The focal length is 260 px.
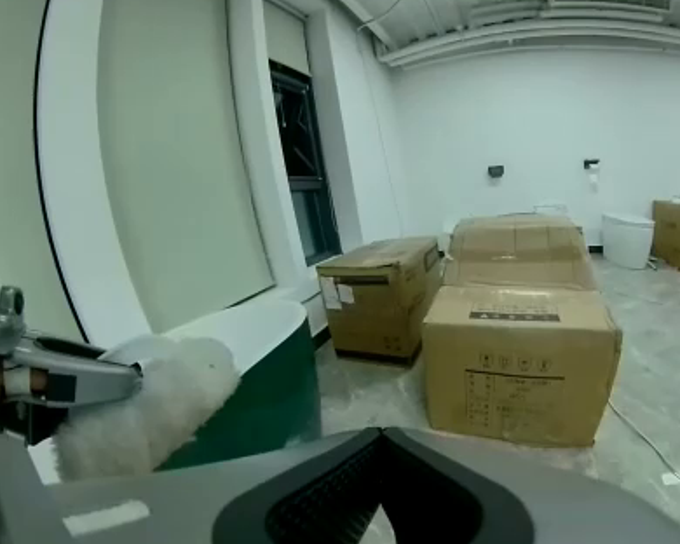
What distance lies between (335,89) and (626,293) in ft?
8.55

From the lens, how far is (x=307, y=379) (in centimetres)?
72.4

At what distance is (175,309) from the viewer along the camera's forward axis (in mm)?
1072

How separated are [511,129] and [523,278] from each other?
238.6 cm

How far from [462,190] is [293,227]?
6.879 feet

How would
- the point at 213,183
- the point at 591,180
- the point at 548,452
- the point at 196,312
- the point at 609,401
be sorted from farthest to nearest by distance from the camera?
the point at 591,180, the point at 213,183, the point at 196,312, the point at 609,401, the point at 548,452

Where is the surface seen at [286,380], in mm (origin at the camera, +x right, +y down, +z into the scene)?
(-138, 267, 627)

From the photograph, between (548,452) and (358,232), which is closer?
(548,452)

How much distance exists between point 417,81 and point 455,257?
8.779 feet

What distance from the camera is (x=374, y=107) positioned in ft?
7.60

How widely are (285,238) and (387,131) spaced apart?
1831 mm

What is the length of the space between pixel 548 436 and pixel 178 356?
0.93 m

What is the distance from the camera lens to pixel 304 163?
205.9 centimetres

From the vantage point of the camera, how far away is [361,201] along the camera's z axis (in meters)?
2.08

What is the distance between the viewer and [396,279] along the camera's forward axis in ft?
3.48

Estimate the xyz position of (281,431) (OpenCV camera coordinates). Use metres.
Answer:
(-0.157, 0.389, 0.591)

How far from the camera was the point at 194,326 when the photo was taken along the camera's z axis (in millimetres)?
937

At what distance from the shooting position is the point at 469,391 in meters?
0.66

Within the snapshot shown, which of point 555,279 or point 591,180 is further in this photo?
point 591,180

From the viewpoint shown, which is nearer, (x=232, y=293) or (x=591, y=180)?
(x=232, y=293)

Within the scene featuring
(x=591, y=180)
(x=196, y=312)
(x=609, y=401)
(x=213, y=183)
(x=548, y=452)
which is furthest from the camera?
(x=591, y=180)

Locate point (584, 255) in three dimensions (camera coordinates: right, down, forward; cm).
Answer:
(83.3, -8.2, 68.1)

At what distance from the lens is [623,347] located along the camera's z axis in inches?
31.18
